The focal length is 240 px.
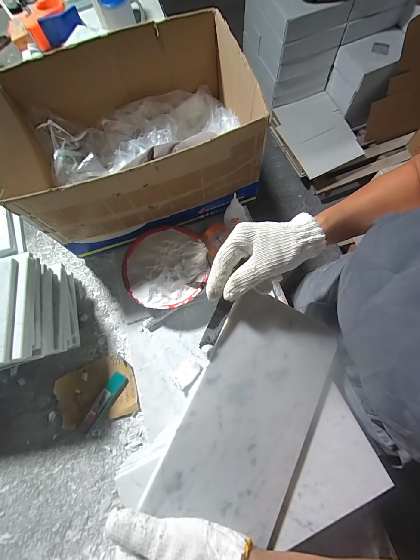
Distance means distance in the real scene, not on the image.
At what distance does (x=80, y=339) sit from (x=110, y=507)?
0.295m

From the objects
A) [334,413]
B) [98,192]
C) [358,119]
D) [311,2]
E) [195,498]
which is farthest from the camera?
[358,119]

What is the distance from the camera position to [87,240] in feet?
1.586

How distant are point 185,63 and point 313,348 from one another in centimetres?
61.8

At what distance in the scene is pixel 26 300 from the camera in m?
0.373

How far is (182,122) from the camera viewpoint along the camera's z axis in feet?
1.897

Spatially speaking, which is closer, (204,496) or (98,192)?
(204,496)

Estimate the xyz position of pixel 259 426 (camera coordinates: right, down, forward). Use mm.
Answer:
(60, 175, 280)

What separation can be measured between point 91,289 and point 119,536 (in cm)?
41.4

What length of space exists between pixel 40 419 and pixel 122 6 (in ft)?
3.486

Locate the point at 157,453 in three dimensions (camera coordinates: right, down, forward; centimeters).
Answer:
(-6.8, 22.9, 31.4)

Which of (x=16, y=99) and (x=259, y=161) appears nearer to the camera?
(x=259, y=161)

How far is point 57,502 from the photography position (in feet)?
1.382

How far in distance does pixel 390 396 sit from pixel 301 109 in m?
1.620

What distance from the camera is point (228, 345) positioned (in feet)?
0.944

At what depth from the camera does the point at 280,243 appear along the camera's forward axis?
258 mm

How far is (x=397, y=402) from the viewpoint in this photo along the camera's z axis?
0.191 m

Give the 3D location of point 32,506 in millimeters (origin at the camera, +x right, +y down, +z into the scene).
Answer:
(-306, 395, 424)

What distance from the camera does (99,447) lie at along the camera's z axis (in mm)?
439

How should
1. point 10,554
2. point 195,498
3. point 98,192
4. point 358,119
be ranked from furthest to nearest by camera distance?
1. point 358,119
2. point 10,554
3. point 98,192
4. point 195,498

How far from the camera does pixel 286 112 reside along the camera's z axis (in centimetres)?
136.6

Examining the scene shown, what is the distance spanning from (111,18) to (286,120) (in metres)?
0.937

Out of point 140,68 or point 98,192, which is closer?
point 98,192
